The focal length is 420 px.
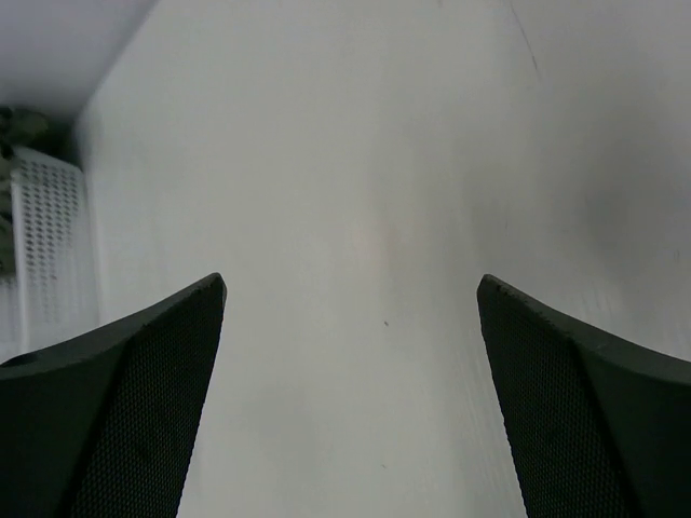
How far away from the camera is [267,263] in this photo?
1.375 ft

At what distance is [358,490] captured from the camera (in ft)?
1.074

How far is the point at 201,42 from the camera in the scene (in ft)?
1.747

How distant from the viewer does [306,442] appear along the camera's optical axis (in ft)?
1.207

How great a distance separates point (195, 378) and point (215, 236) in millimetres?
382

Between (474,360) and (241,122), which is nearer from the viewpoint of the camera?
(474,360)

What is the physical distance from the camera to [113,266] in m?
0.663

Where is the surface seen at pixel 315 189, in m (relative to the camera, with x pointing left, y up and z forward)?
(0.028, 0.068, 0.384)

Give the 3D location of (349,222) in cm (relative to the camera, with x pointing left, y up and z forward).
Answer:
(-0.2, 3.5, 35.4)

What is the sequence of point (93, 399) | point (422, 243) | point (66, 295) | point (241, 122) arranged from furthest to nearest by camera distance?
point (66, 295)
point (241, 122)
point (422, 243)
point (93, 399)

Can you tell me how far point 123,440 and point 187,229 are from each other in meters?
0.471

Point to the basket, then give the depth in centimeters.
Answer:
(49, 248), 62.6 centimeters

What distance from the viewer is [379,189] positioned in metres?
0.337

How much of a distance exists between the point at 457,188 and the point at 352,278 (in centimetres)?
11.3

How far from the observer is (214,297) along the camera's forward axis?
0.139 meters

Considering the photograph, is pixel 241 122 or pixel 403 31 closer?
pixel 403 31

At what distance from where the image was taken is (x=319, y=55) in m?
0.396

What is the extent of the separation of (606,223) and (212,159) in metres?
0.423
